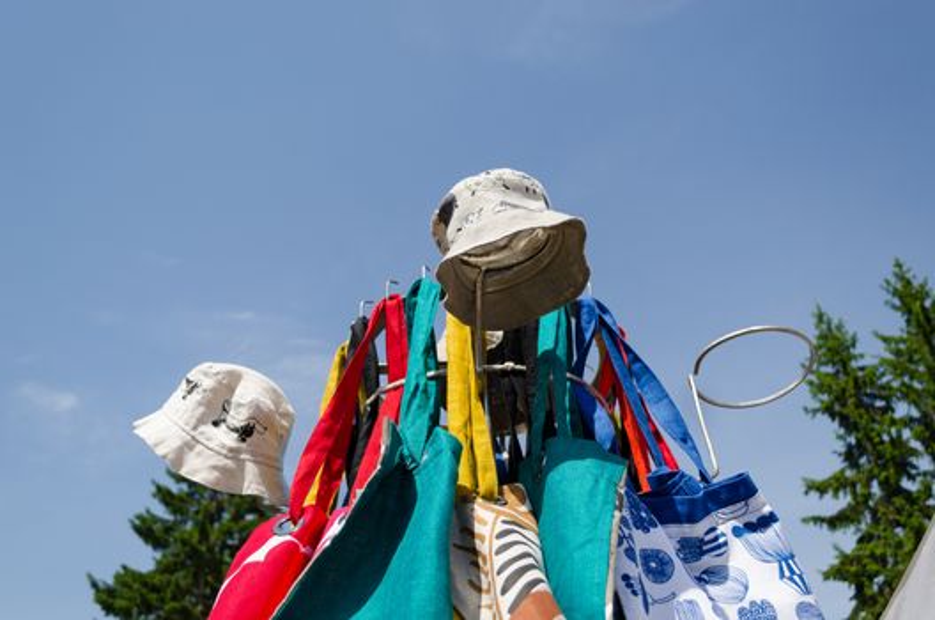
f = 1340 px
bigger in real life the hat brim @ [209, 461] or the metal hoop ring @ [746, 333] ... the hat brim
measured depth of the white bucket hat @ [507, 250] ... 2.01 meters
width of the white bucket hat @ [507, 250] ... 0.24 meters
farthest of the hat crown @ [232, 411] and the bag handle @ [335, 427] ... the hat crown
